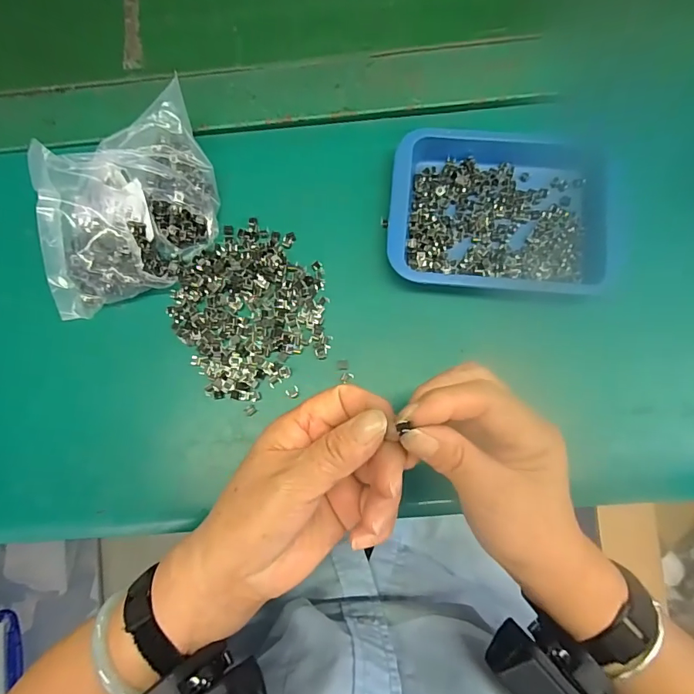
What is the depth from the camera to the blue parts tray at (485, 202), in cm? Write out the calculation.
Opposite edges: (388, 216), (611, 216)
Real size parallel to the image plane ~ 16.1 cm
Apparent size = 611 - 388 = 223 px
Focal length ~ 450 px
Depth = focal length * real size / apparent size = 450 * 16.1 / 223 = 32.5 cm
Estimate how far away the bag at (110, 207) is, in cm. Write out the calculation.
Opposite edges: (38, 234), (212, 165)
Real size parallel to the image plane ~ 13.0 cm
Apparent size = sqrt((212 - 38)**2 + (234 - 165)**2) = 187 px
Depth = focal length * real size / apparent size = 450 * 13.0 / 187 = 31.3 cm
